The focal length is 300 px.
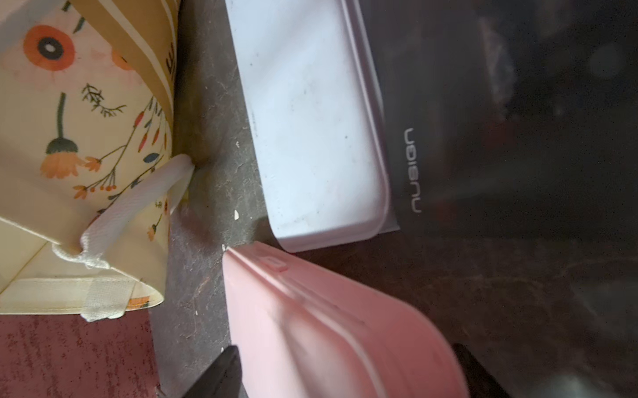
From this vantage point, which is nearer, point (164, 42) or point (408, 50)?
point (408, 50)

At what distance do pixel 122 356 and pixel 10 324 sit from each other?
0.637 ft

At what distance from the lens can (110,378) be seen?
64.3 centimetres

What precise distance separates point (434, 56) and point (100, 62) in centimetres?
22.6

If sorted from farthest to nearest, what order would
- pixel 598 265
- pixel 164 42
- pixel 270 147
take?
pixel 164 42
pixel 270 147
pixel 598 265

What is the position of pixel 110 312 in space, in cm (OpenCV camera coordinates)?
(-19.4, 10.0, 29.2)

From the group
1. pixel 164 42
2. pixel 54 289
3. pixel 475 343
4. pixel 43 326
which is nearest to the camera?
pixel 475 343

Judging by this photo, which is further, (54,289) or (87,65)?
(54,289)

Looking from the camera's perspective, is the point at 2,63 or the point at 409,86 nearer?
the point at 409,86

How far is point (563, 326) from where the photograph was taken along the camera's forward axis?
8.7 cm

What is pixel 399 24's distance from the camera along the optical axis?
0.095 metres

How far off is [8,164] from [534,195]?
0.243 metres

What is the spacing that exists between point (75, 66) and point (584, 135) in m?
0.263

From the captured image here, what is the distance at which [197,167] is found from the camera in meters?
0.327

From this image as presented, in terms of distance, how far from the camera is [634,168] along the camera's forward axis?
0.184 ft

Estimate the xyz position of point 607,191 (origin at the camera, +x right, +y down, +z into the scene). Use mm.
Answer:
(63, -1, 60)

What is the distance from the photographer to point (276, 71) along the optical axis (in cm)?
14.5

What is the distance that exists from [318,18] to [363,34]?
22 millimetres

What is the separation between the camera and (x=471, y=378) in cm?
7.7

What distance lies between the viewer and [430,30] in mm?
87

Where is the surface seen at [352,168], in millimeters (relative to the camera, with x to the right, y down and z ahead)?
(13, -11, 113)

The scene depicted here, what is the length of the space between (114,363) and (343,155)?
0.769 metres

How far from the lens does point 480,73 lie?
0.254 feet
